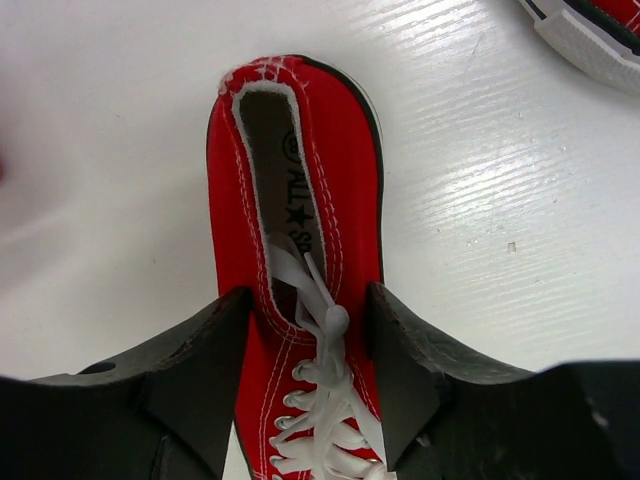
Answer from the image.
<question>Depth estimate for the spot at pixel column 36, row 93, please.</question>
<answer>The depth is 16.4 cm.</answer>
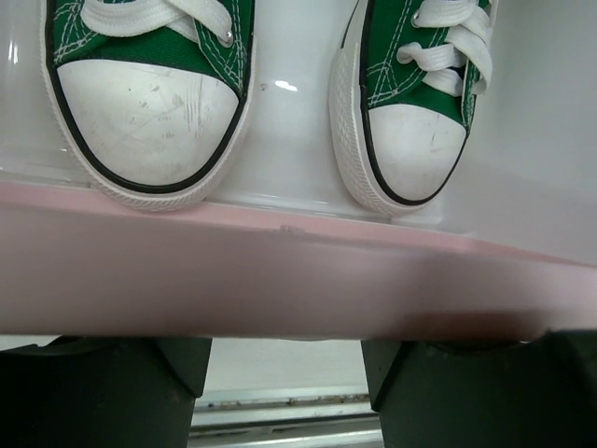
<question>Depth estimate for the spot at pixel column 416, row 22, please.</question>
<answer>The depth is 16.3 cm.</answer>
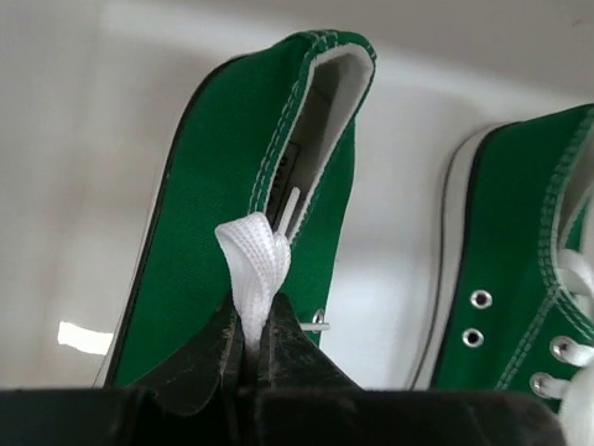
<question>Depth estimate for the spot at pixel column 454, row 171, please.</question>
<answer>The depth is 24.6 cm.</answer>
